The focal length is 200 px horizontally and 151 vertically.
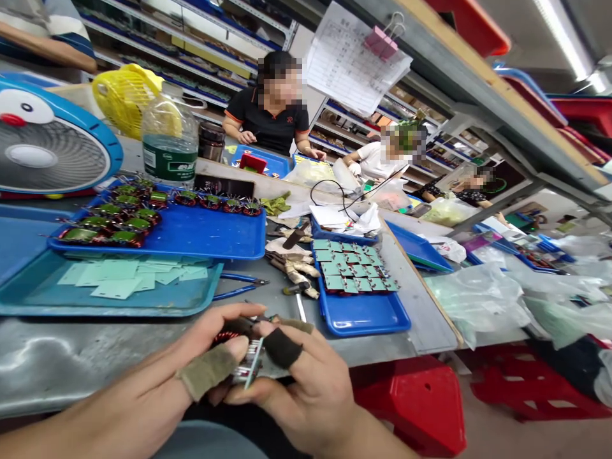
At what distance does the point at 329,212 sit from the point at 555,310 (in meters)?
1.141

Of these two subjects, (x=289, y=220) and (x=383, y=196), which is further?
(x=383, y=196)

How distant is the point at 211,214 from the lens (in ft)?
1.730

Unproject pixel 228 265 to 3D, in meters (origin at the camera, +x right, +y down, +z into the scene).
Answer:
(-0.179, 0.111, 0.486)

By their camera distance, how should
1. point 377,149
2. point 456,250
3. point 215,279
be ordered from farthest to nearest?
point 377,149 > point 456,250 > point 215,279

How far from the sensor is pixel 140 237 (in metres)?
0.385

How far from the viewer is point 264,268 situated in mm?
507

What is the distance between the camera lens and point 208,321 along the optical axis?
180mm

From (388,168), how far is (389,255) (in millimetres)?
1133

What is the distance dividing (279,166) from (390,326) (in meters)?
0.960

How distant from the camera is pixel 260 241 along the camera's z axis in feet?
1.583

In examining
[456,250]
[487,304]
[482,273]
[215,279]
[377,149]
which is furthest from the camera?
[377,149]

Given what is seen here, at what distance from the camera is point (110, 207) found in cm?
39.9

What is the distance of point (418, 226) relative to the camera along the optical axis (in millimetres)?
945

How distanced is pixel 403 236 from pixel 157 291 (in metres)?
0.853

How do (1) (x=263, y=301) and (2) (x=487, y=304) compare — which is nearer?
(1) (x=263, y=301)

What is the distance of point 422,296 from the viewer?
0.511 m

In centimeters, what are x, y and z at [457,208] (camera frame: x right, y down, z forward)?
(79.9, -14.7, 101.6)

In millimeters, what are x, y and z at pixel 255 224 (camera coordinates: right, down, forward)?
(-132, -18, 546)

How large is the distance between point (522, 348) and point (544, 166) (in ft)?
5.070

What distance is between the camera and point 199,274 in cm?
42.8

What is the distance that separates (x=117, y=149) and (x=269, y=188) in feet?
1.174

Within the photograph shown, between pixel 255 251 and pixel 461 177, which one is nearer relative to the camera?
pixel 255 251
